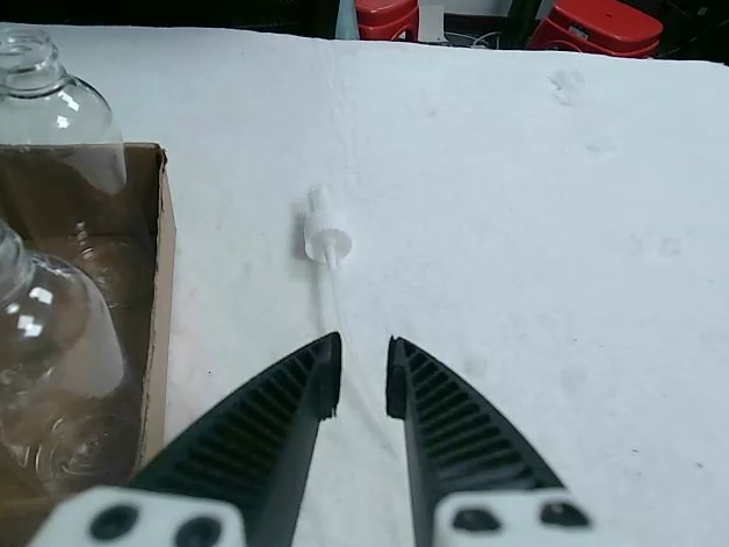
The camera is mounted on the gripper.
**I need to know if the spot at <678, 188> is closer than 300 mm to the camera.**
No

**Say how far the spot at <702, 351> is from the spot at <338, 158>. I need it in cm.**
23.9 cm

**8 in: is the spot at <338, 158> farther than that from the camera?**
Yes

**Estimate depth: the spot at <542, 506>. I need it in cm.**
7.8 cm

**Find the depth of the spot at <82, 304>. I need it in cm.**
17.9 cm

